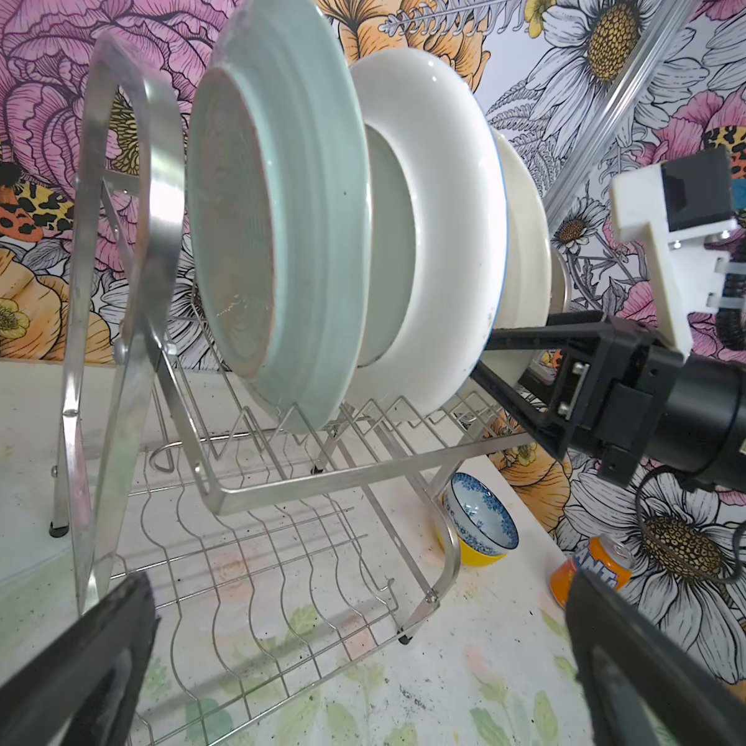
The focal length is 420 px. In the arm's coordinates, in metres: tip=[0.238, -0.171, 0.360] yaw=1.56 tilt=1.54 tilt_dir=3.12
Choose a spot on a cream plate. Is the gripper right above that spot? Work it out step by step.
Cream plate: at (421, 110)
Going straight down, the gripper lands: below the picture
Offset right in the picture ≈ -0.011 m
Offset up in the picture ≈ 0.163 m
Picture right, in the arm's axes = (cos(yaw), sin(yaw)) = (cos(1.56), sin(1.56)) = (0.011, 1.000)
Picture up, in the arm's axes = (-sin(yaw), cos(yaw)) = (-1.000, 0.011)
Move = offset right × picture right + offset up × picture up = -0.011 × (0.011, 1.000) + 0.163 × (-1.000, 0.011) = (-0.163, -0.009) m
Target = tip + move = (0.238, -0.171) + (-0.163, -0.009) = (0.075, -0.180) m
Distance to move = √((-0.163)² + (-0.009)²) = 0.163 m
Lined up (within 0.02 m)? 0.163 ≥ 0.02, so no
